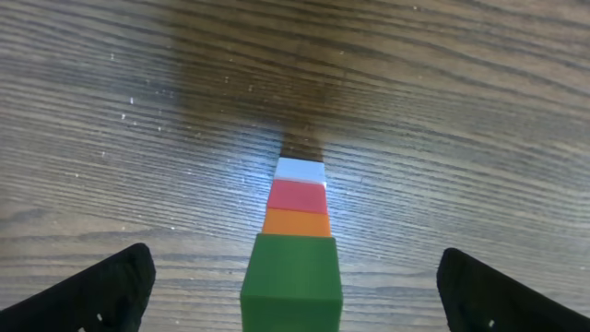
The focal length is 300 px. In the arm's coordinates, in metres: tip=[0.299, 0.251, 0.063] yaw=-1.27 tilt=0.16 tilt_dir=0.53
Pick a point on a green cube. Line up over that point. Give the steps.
Green cube: at (292, 277)
Going straight down, the gripper lands at: (294, 261)
Offset right in the image ≈ 0.000 m
Offset up in the image ≈ 0.002 m
Image right, in the arm's axes = (cos(yaw), sin(yaw)) = (cos(-1.27), sin(-1.27)) = (0.296, -0.955)
Image up, in the arm's axes = (-sin(yaw), cos(yaw)) = (0.955, 0.296)
Move = offset right * image right + offset up * image up = 0.000 * (0.296, -0.955) + 0.002 * (0.955, 0.296) = (0.002, 0.001) m
Goal = tip + move = (0.299, 0.251) + (0.002, 0.001) = (0.301, 0.252) m
Length of the move = sqrt(0.002^2 + 0.001^2) = 0.002 m
Lined up to begin with (within 0.02 m)? 0.002 < 0.02, so yes
